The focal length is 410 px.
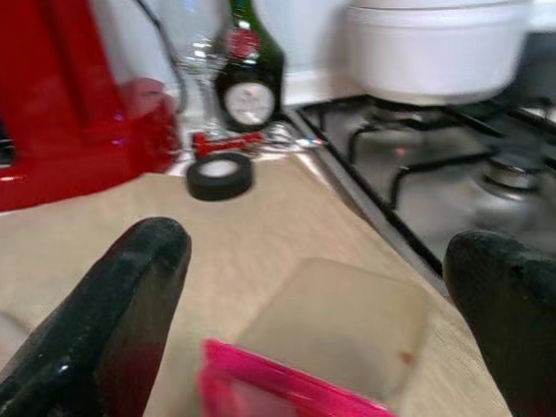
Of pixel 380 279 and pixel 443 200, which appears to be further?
pixel 443 200

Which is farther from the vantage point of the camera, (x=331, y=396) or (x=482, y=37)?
(x=482, y=37)

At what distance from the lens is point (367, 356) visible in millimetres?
225

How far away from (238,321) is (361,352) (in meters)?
0.08

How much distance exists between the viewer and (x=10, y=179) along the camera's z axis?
1.296 feet

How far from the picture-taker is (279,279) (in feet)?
0.95

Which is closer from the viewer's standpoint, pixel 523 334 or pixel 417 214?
pixel 523 334

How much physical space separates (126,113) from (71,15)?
100 millimetres

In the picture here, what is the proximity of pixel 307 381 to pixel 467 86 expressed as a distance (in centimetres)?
40.9

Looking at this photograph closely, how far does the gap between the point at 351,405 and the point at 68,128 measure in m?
0.38

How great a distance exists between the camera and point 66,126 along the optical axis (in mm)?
387

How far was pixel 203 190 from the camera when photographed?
1.292 ft

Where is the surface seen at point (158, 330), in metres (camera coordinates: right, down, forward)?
(-0.024, 0.024, 0.080)

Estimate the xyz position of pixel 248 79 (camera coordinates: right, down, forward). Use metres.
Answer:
(-0.036, -0.158, 0.498)

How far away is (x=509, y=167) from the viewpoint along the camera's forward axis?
0.34 metres

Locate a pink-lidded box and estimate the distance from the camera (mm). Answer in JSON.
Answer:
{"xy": [299, 407], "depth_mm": 110}

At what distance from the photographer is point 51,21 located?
35.1 centimetres

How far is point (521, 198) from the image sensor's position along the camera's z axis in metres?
0.33
